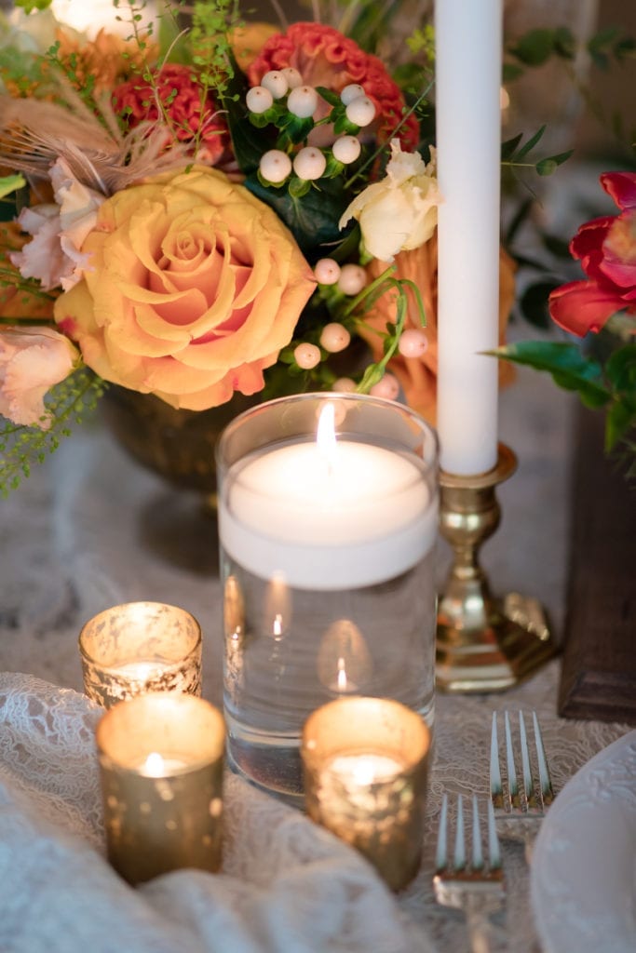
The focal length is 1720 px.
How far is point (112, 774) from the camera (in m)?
0.638
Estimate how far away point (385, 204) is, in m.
0.742
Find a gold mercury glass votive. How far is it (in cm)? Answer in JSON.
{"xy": [161, 784], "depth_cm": 63.1}
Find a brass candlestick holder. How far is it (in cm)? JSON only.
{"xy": [470, 602], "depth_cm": 85.6}
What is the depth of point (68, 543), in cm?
95.8
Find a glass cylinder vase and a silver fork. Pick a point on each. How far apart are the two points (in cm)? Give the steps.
Glass cylinder vase: pixel (322, 568), depth ≈ 67.0 cm
Silver fork: pixel (512, 790), depth ≈ 72.0 cm
Difference across the image ≈ 12.4 cm
Depth difference = 72.0 − 67.0 = 5.0 cm
Distance = √(difference across the image² + depth difference²) = √(12.4² + 5.0²) = 13.4 cm
